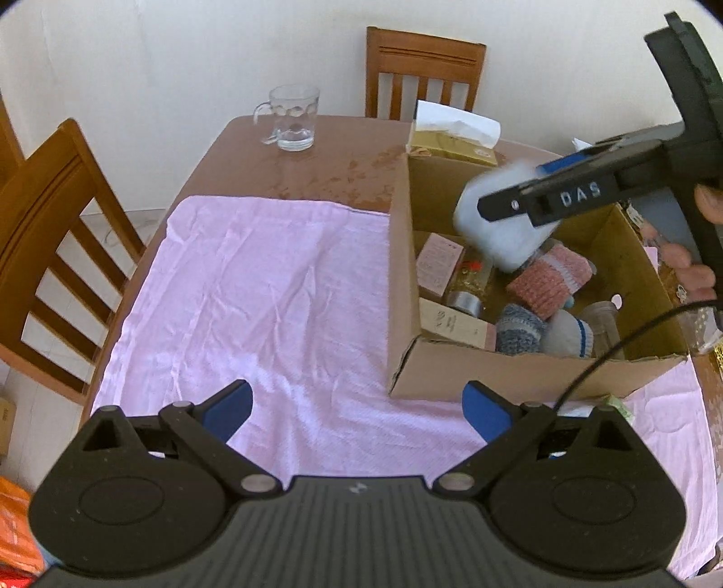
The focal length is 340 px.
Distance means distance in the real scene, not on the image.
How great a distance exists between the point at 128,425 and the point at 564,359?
0.768 ft

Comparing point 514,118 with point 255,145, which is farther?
point 514,118

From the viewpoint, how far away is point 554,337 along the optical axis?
280mm

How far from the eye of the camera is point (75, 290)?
0.430 m

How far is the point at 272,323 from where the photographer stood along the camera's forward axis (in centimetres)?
31.1

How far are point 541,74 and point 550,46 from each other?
125 mm

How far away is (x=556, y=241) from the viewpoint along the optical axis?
349mm

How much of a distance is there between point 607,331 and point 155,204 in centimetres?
170.7

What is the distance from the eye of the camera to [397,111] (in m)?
0.986

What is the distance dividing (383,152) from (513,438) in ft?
1.740

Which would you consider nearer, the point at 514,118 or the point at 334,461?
the point at 334,461

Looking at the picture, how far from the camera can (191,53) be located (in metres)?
0.801

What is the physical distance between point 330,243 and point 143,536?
358 mm

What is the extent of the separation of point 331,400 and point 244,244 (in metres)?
0.204

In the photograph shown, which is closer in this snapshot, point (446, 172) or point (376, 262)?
point (446, 172)

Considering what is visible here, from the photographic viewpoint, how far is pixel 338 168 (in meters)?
0.480

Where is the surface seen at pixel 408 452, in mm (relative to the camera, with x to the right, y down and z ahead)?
(41, 121, 257)

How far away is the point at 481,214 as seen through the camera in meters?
0.200

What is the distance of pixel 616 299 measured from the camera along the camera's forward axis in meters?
0.332

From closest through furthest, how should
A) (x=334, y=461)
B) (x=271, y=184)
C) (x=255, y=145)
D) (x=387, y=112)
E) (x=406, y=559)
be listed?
(x=406, y=559), (x=334, y=461), (x=271, y=184), (x=255, y=145), (x=387, y=112)

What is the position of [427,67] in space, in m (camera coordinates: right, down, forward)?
(0.220, -0.752, 0.861)

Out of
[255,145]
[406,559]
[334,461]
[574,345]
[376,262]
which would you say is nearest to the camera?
[406,559]

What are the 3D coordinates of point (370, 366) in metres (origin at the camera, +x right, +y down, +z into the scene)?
(0.011, 0.055, 0.298)
